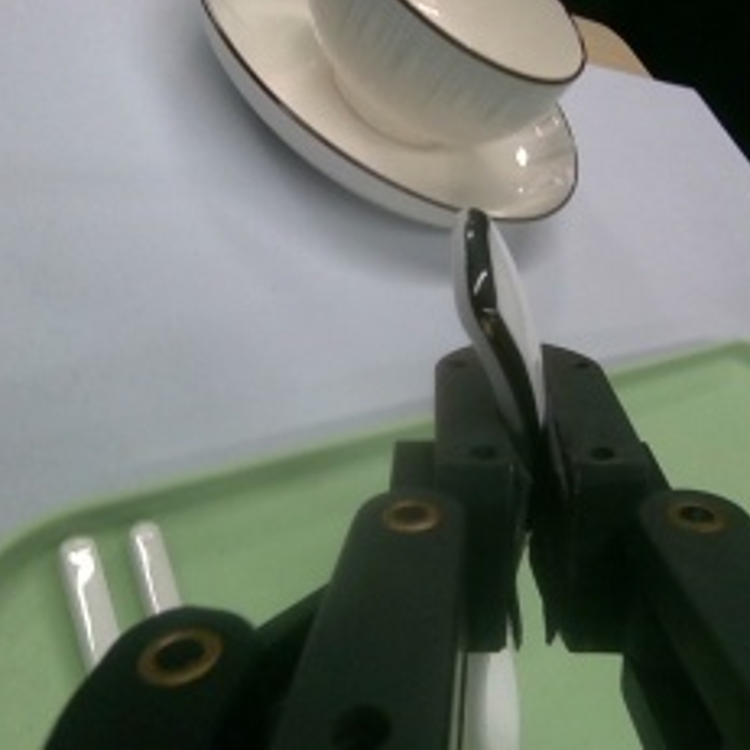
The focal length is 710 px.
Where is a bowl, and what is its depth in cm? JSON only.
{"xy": [452, 47], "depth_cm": 23.2}
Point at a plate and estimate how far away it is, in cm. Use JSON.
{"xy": [508, 176], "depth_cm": 32.0}
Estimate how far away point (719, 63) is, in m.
1.117
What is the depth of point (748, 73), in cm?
106.5
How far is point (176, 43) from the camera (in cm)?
26.7
